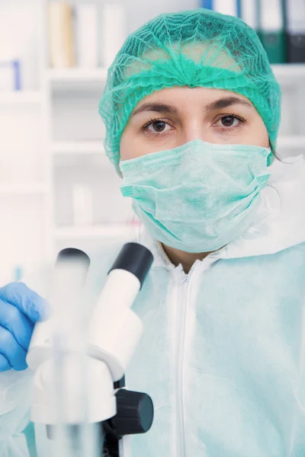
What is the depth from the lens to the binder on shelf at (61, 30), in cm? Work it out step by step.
Edge pixels: (60, 1), (63, 68)
True size parallel to the image plane ≈ 31.1 cm
Apparent size = sqrt((63 - 60)^2 + (68 - 1)^2) = 67 px
Focal length ≈ 470 px
Depth = focal length * true size / apparent size = 470 * 31.1 / 67 = 218.2 cm
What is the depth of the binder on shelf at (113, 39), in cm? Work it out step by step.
Edge pixels: (108, 3), (108, 67)
True size parallel to the image plane ≈ 29.6 cm
Apparent size = 67 - 3 = 64 px
Depth = focal length * true size / apparent size = 470 * 29.6 / 64 = 217.4 cm
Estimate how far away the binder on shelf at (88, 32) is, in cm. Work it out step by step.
Edge pixels: (86, 4), (86, 68)
True size parallel to the image plane ≈ 29.8 cm
Apparent size = 68 - 4 = 64 px
Depth = focal length * true size / apparent size = 470 * 29.8 / 64 = 218.8 cm
